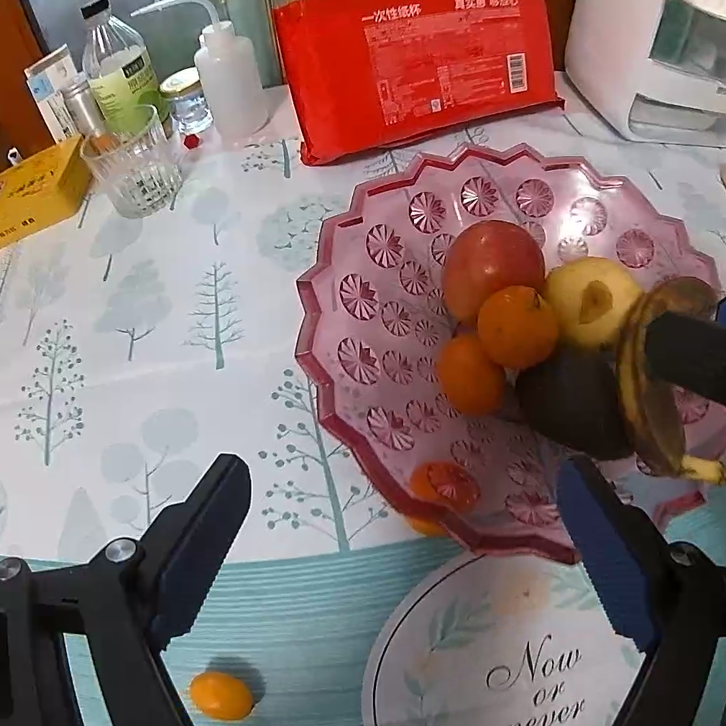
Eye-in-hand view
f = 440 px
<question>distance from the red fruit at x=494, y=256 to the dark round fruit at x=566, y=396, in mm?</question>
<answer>roughly 90 mm</answer>
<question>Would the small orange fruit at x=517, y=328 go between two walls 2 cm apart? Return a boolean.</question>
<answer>false</answer>
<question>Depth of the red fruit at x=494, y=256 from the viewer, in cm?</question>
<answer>Approximately 25.2 cm.</answer>
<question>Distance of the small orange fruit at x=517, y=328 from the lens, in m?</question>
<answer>It's 0.221 m away.</answer>
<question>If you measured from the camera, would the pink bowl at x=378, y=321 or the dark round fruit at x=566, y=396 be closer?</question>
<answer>The nearer one is the dark round fruit.</answer>
